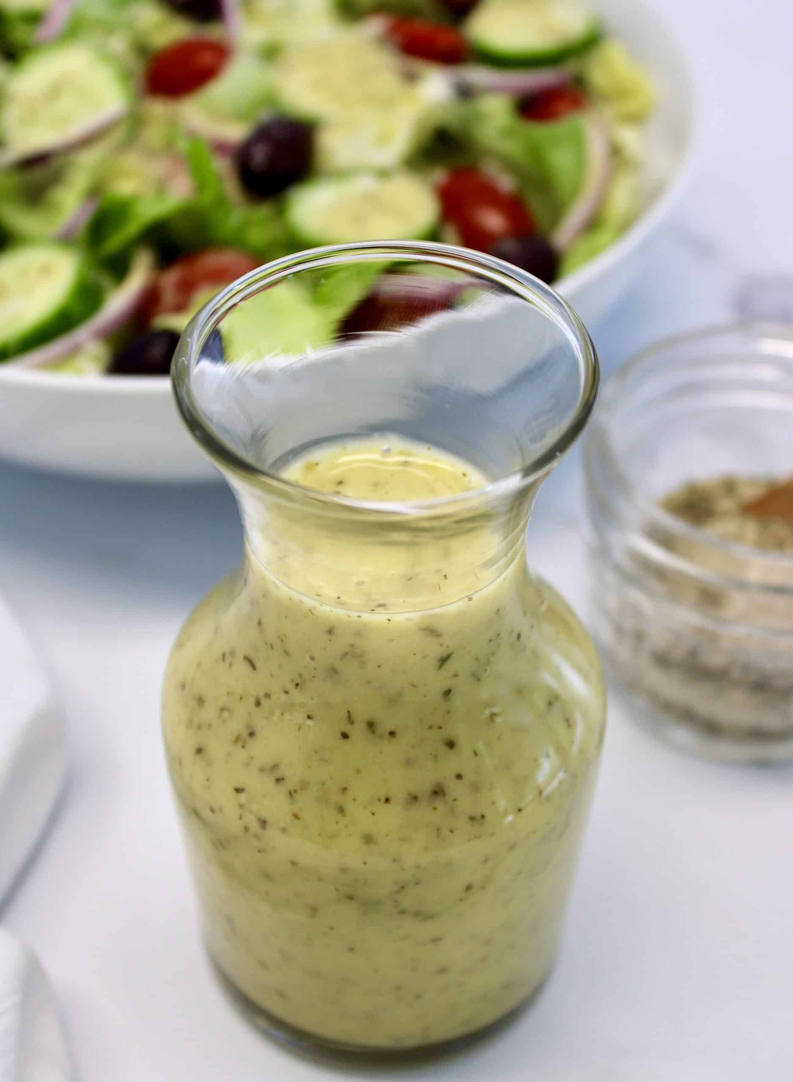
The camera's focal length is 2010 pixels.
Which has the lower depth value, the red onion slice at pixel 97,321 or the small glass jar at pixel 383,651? the small glass jar
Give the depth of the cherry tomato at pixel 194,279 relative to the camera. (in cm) 48.3cm
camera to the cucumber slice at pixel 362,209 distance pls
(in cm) 50.8cm
